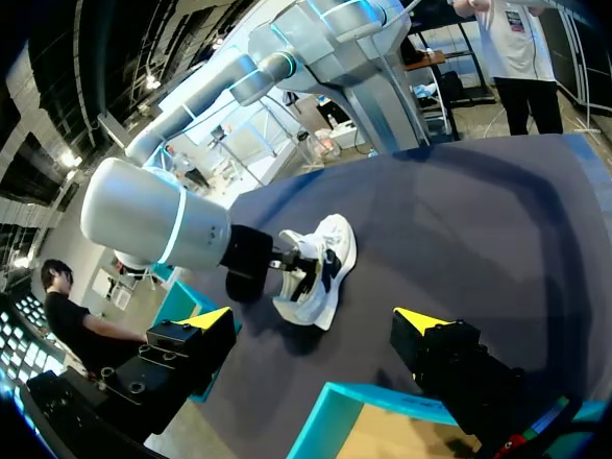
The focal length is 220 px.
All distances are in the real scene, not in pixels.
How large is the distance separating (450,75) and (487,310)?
2.680 meters

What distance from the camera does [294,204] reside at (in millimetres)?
817

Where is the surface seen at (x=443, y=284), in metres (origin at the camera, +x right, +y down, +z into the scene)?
(0.245, 0.099, 0.330)

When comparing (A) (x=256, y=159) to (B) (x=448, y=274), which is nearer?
(B) (x=448, y=274)

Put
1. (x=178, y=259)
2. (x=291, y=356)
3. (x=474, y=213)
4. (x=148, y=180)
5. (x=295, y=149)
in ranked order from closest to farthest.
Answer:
(x=148, y=180) < (x=178, y=259) < (x=474, y=213) < (x=291, y=356) < (x=295, y=149)

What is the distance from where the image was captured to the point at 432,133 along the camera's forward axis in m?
1.715

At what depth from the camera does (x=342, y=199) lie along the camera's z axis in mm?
662

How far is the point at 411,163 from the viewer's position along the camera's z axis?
0.572m

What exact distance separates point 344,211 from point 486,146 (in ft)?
1.529

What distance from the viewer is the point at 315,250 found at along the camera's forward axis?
437 millimetres

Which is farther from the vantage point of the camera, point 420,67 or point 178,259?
point 420,67

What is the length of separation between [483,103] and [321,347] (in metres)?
2.736

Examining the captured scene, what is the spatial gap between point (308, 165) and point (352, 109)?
203.2 cm

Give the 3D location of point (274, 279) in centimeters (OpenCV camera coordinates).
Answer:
(-9.1, 14.3, 62.2)

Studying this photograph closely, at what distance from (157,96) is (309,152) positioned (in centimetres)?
501.8

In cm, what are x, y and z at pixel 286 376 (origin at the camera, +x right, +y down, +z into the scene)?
(-4.5, 31.4, 39.8)

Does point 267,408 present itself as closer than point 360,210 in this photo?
Yes

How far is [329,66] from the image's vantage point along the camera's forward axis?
60.5cm

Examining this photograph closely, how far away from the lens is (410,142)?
911mm

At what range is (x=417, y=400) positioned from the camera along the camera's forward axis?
0.655 feet

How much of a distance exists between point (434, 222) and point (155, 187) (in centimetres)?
49.2

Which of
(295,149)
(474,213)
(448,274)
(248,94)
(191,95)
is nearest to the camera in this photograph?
(448,274)

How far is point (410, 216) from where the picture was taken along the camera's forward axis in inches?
18.45
